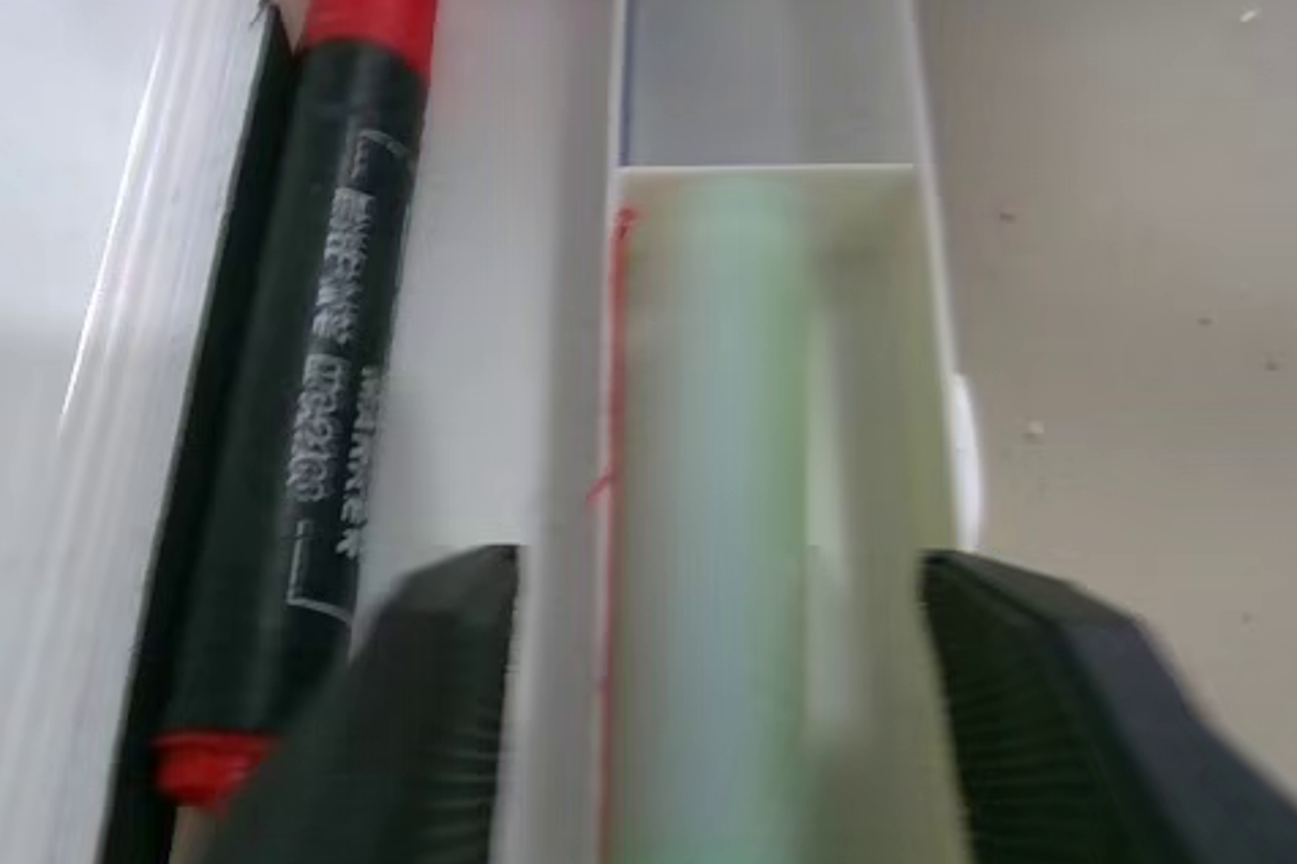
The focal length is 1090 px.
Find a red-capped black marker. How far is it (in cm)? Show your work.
Pixel: (279, 568)
Edges: (245, 340), (384, 368)
Size in the image = sqrt((384 - 245)**2 + (368 - 340)**2) = 142 px
Real size ~ 1.6 cm
Depth = focal length * real size / size in the image = 1090 * 1.6 / 142 = 12.3 cm
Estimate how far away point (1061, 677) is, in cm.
7.4
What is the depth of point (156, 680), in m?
0.115
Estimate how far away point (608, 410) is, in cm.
13.3
